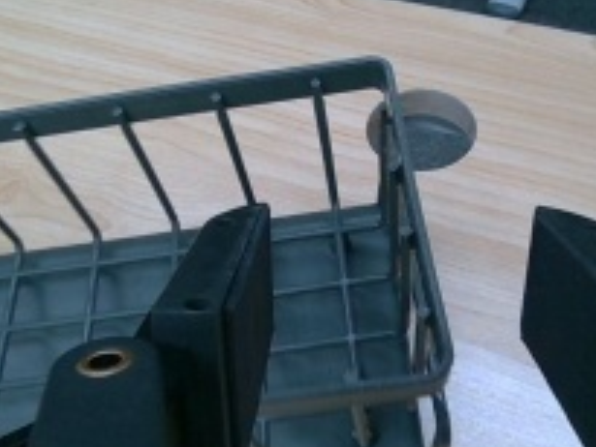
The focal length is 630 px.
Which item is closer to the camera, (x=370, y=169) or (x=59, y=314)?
(x=59, y=314)

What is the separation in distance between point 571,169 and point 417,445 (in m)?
0.138

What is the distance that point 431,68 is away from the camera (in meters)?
0.308

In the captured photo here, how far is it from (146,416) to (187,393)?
0.015 m

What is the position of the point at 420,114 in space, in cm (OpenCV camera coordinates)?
(6.0, -5.3, 30.4)

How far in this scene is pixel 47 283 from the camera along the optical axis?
0.738 ft

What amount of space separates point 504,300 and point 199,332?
18.3cm

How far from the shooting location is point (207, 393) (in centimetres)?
7.7

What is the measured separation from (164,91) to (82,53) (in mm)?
198

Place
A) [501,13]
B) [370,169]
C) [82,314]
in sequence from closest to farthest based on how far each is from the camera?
1. [82,314]
2. [370,169]
3. [501,13]

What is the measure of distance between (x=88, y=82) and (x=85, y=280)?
14.8 cm

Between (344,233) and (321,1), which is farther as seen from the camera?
(321,1)

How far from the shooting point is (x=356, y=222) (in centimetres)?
22.4

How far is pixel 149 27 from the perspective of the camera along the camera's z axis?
354 mm

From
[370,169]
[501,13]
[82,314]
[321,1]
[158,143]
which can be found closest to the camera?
[82,314]

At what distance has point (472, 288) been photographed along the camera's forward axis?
0.239 meters

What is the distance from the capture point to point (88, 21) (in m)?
0.363

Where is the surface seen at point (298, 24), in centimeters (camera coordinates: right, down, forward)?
(0.1, -10.6, 33.9)

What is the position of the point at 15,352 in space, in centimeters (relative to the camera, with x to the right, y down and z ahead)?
(-9.2, 4.2, 21.3)

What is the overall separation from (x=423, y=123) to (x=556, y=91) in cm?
6.4

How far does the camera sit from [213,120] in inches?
12.07

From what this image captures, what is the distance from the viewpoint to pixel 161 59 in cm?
33.7

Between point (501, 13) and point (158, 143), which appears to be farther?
point (501, 13)
